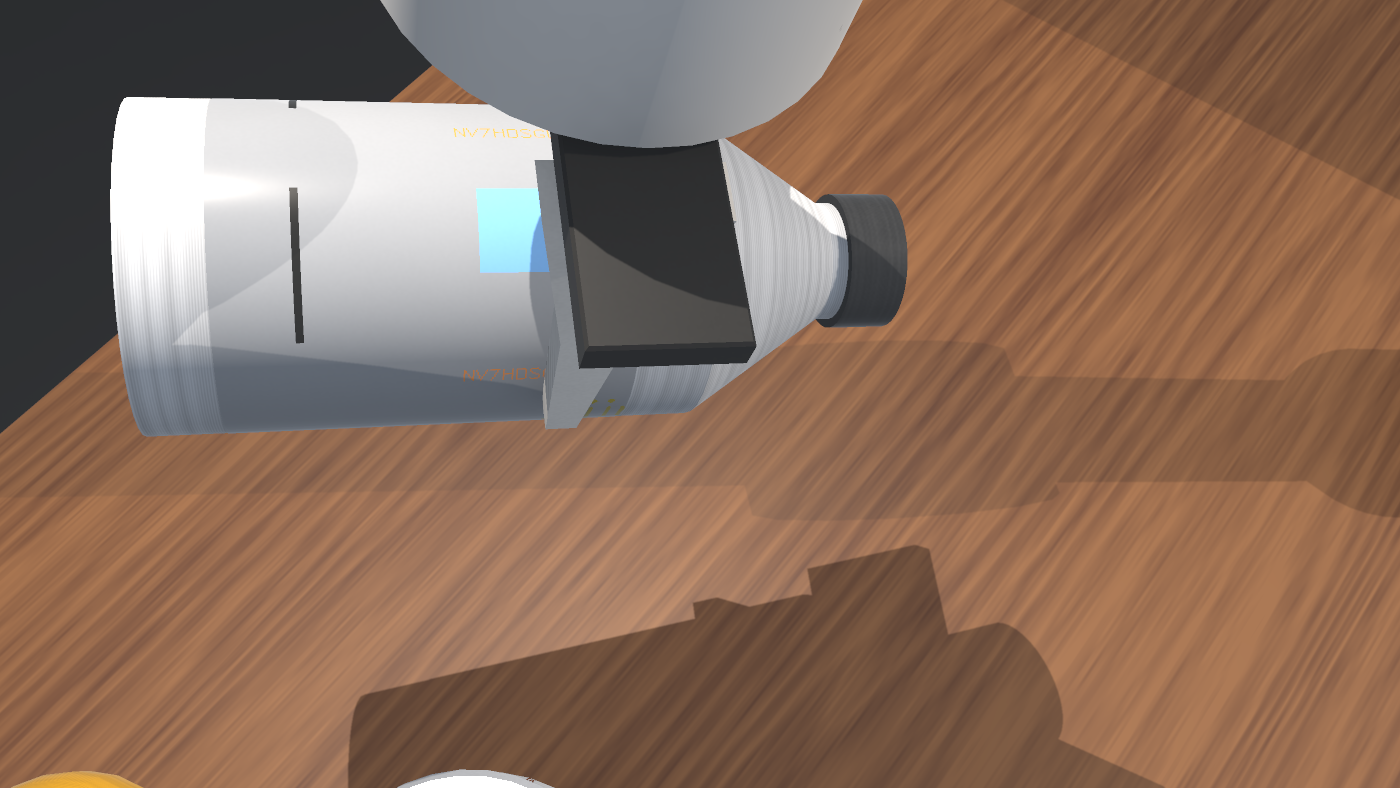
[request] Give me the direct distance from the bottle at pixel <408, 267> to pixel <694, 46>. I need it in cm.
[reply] 9.4cm
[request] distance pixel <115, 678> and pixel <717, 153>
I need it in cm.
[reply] 37.1cm
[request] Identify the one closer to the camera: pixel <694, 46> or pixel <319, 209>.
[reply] pixel <694, 46>
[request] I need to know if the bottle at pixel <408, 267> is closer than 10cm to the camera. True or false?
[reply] false
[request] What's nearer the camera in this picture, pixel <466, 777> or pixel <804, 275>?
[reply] pixel <804, 275>
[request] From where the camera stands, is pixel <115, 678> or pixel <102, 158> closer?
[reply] pixel <115, 678>
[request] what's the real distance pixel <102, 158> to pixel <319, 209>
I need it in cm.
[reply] 132.0cm
